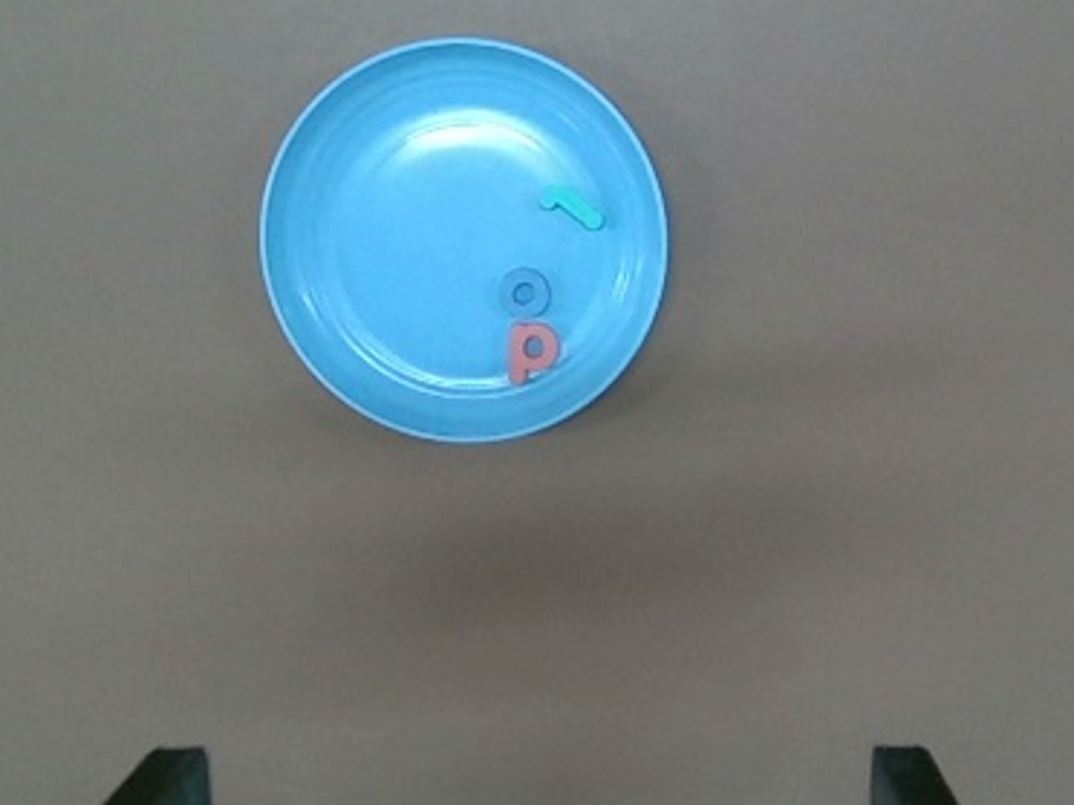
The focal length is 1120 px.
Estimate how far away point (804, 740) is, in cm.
62.3
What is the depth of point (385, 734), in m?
0.616
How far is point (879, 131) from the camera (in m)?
0.564
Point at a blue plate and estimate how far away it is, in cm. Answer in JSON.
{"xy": [463, 217], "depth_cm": 56.1}
